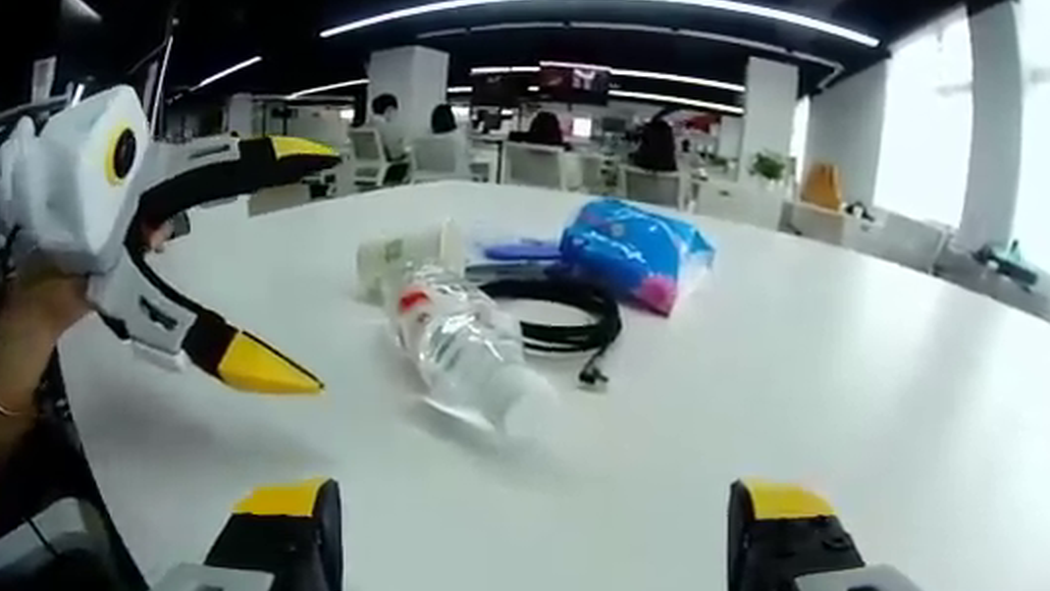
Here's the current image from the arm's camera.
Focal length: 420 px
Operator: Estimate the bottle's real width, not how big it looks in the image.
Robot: 6.1 centimeters
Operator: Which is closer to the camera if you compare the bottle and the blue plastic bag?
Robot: the bottle
